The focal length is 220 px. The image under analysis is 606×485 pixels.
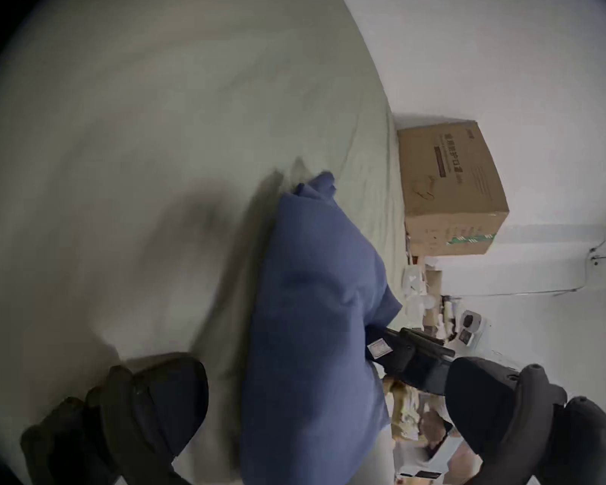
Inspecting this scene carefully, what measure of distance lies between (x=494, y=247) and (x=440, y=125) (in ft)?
5.879

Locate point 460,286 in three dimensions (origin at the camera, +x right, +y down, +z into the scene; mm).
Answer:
(2207, 585, 2446)

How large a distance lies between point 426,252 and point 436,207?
39.9cm

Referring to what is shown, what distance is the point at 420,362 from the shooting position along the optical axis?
0.160 metres

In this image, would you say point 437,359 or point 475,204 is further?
point 475,204

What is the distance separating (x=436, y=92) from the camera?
754 millimetres

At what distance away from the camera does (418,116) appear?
3.043ft

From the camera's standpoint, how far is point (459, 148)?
2.746ft

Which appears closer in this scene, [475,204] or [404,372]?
[404,372]

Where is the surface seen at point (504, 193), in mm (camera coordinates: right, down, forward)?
(853, -236, 641)

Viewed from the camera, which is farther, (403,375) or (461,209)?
(461,209)

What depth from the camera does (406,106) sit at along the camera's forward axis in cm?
89.3

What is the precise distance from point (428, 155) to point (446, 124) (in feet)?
0.871

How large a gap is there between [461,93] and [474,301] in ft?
9.528

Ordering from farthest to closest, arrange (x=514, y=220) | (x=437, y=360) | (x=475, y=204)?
(x=514, y=220) > (x=475, y=204) > (x=437, y=360)

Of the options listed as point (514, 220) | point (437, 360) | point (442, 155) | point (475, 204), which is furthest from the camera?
point (514, 220)

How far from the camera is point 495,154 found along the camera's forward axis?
91.9 cm

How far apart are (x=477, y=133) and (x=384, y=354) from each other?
1.256 metres

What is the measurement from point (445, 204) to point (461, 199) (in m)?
0.079

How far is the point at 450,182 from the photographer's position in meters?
0.811

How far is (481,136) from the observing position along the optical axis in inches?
30.90

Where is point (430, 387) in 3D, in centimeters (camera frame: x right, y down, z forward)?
(11.4, 13.2, 14.4)

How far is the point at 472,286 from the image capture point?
2348mm
